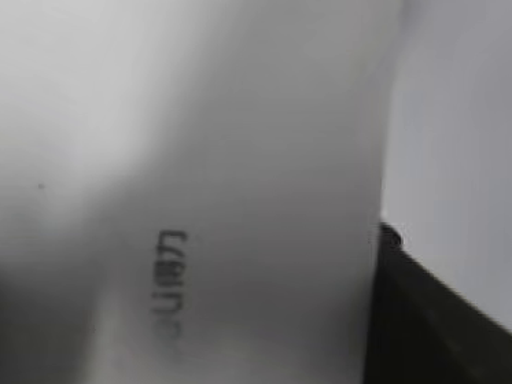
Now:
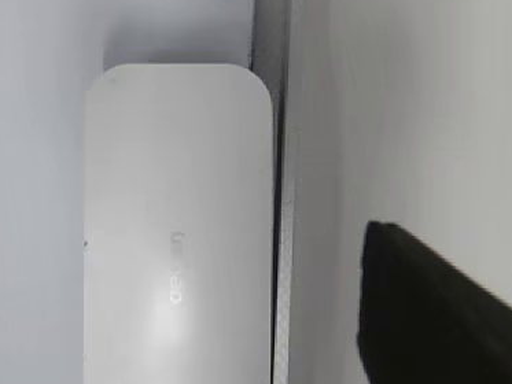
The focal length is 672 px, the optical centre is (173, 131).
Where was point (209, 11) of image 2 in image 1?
out of view
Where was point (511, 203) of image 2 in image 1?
out of view
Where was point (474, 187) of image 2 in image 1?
out of view
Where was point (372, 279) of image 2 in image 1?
on the gripper
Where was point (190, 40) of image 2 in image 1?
out of view
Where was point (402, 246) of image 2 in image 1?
on the gripper
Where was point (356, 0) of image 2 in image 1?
out of view
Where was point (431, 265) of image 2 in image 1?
on the gripper
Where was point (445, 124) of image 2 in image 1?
out of view
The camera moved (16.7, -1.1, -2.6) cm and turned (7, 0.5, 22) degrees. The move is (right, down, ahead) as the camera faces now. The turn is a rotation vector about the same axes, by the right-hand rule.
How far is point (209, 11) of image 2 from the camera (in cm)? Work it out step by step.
Same point in image 1: out of view, so can't triangulate
Estimated depth: about 25.6 cm
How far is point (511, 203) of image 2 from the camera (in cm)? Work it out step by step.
Same point in image 1: out of view, so can't triangulate
Estimated depth: about 25.5 cm
